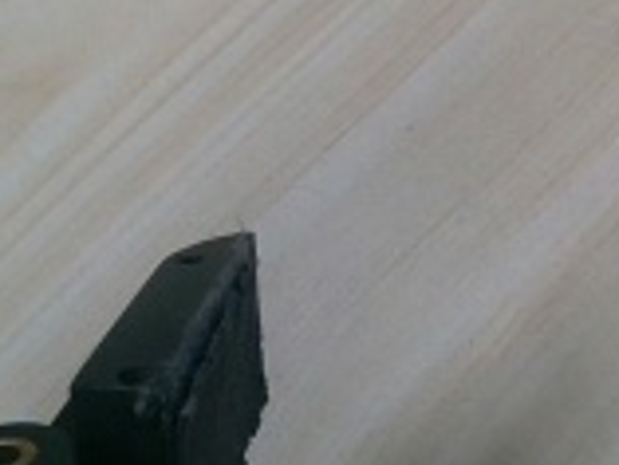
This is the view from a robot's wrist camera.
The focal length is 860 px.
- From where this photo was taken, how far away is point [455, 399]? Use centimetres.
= 13.9
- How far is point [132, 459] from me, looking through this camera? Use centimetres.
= 7.1
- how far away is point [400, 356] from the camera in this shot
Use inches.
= 5.6
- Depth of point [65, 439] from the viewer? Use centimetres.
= 7.1
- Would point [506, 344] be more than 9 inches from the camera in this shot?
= no
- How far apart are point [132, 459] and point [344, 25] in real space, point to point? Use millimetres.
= 122
